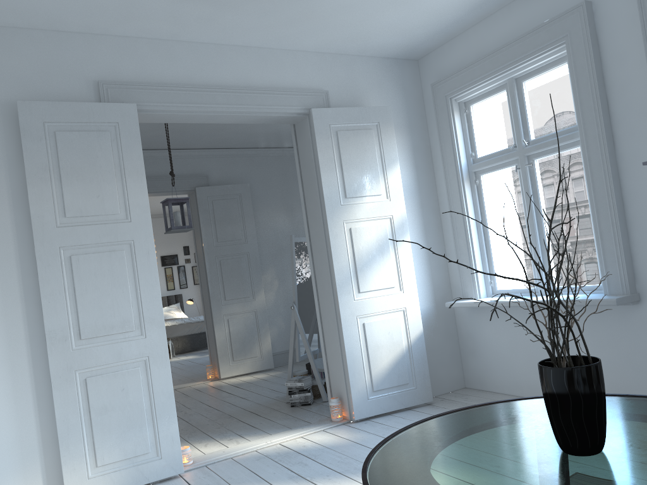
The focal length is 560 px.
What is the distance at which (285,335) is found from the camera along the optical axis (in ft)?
23.8

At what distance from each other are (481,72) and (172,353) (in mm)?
7262

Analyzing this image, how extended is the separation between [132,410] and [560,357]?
2.57 meters

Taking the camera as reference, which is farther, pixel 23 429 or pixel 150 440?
pixel 150 440

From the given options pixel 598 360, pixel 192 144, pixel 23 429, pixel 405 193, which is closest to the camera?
pixel 598 360

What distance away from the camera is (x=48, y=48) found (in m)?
3.38

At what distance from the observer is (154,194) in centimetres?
672

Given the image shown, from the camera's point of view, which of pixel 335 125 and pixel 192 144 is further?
pixel 192 144

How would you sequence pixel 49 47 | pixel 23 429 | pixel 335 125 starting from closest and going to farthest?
pixel 23 429, pixel 49 47, pixel 335 125

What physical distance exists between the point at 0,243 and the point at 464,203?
10.5ft

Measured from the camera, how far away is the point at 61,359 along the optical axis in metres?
3.19

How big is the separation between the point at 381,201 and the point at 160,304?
1824 millimetres

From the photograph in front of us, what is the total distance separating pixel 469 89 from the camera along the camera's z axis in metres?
4.27

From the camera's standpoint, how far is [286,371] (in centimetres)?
674

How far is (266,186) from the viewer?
7.33 m

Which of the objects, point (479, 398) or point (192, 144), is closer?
point (479, 398)

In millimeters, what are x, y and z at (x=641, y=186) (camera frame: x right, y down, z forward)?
(1846, -384, 3251)

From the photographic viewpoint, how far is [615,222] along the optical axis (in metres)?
3.34

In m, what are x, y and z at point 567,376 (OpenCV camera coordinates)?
(0.71, 0.36, 1.62)

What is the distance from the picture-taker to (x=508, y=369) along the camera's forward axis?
4279mm

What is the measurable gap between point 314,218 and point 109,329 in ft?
5.62

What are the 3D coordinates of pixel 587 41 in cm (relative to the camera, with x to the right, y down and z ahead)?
(159, -127, 338)

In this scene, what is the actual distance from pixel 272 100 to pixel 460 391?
2751 mm
